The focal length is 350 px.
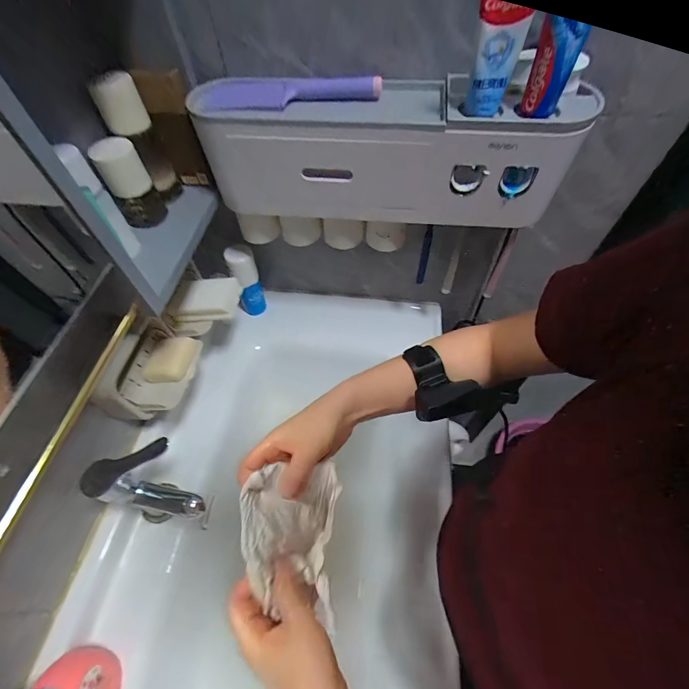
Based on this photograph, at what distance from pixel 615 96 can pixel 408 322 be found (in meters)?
0.465

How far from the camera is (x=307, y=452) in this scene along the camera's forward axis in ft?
1.117

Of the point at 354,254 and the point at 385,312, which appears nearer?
the point at 354,254

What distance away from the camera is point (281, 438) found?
34.9cm

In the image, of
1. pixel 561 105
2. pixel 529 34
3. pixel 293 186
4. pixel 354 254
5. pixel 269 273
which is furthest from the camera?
pixel 269 273

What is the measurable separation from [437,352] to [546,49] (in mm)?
300

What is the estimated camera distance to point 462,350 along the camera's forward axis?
0.400 metres

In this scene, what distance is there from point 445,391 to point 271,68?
1.577 feet

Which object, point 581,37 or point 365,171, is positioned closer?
point 581,37

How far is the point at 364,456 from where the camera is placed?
619 mm

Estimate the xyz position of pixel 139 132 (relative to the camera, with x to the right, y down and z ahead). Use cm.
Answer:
(-25.6, -26.6, 43.3)

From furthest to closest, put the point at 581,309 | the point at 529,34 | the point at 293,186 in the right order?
the point at 293,186, the point at 529,34, the point at 581,309

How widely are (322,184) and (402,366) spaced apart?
260 mm

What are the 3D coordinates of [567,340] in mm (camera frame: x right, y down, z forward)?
(201, -3, 312)

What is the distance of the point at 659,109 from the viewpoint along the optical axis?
0.422m

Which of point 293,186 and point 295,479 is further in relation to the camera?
point 293,186

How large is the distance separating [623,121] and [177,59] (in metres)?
0.537

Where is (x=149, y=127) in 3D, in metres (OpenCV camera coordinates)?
(-0.246, -0.273, 0.437)

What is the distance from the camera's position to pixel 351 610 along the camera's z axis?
1.709 ft

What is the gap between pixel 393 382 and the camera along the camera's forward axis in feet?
1.257

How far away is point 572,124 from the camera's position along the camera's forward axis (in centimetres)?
35.2

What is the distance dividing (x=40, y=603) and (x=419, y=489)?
537 mm

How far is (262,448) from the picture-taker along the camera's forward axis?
345mm
